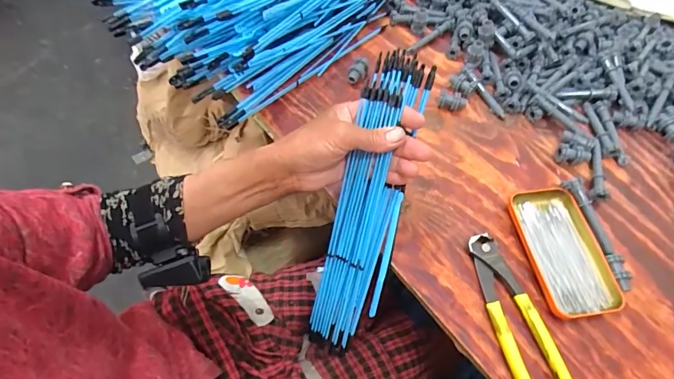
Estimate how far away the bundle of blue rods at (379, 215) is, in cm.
43.5
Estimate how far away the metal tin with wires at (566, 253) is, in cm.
44.0
